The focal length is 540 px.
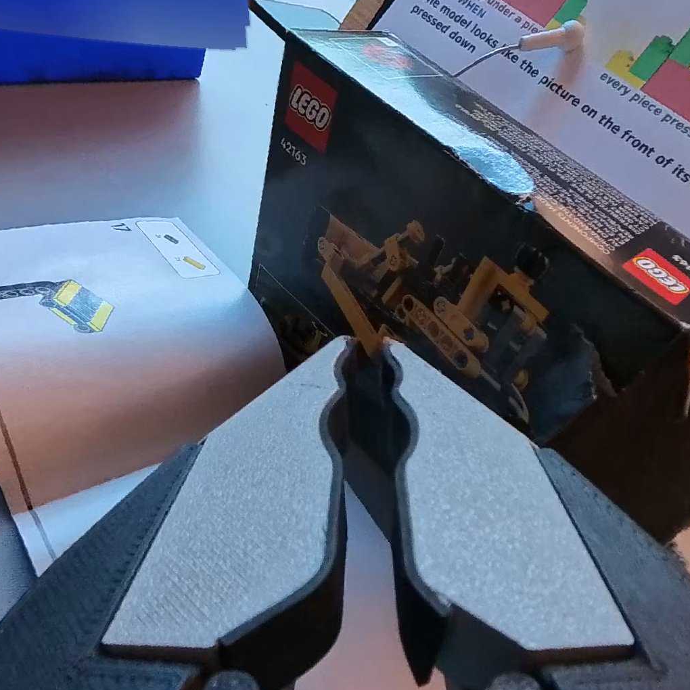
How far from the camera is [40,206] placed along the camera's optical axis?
27.0cm

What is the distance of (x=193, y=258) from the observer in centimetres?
23.4

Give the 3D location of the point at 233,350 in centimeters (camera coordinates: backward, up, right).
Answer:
(-20.6, -0.4, -4.0)

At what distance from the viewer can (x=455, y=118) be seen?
0.159 meters

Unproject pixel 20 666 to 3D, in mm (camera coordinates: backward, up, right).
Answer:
(-60, -37, -36)

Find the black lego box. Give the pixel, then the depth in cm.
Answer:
(494, 237), 14.3 cm

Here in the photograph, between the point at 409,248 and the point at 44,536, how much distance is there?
138 mm

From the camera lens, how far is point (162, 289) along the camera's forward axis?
211 mm

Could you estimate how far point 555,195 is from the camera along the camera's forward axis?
140mm

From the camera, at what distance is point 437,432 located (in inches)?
3.83

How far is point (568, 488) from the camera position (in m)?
0.083

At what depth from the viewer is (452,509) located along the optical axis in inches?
3.15

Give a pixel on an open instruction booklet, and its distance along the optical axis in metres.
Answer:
(72, 343), 0.180 metres
